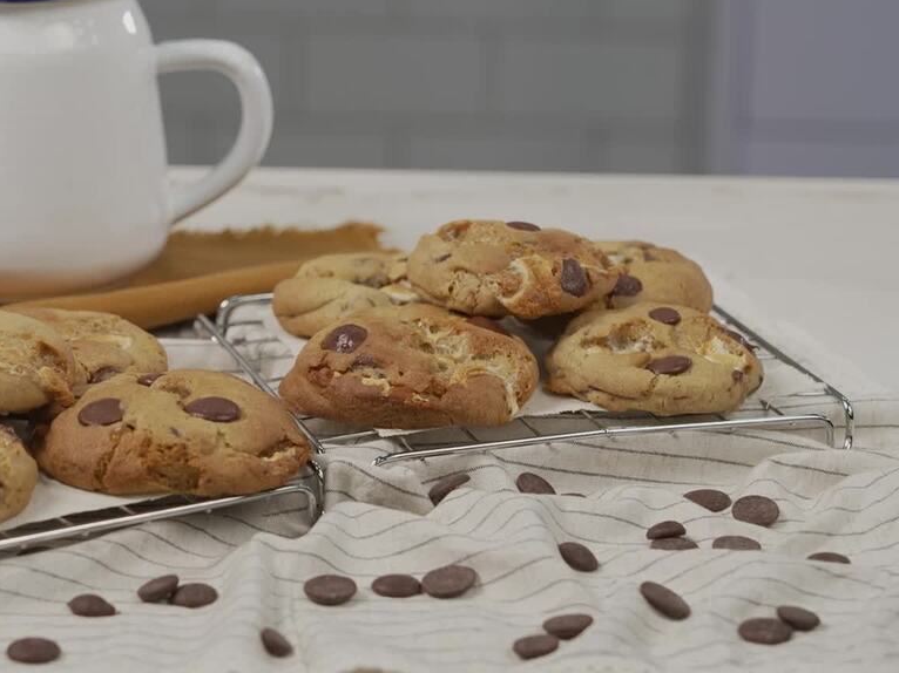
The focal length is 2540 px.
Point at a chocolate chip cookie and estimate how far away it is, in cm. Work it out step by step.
Position in the image: (174, 437)
Edges: (45, 437), (303, 437)
Size in the image = 303 − 45 = 258 px
Real size ≈ 8.2 cm
Distance = focal length × real size ÷ size in the image = 2540 × 8.2 ÷ 258 = 80.7 cm
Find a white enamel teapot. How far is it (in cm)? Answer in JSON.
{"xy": [9, 102], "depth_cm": 97.5}
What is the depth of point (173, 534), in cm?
80.7
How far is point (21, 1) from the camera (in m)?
0.972
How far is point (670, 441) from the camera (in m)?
0.866
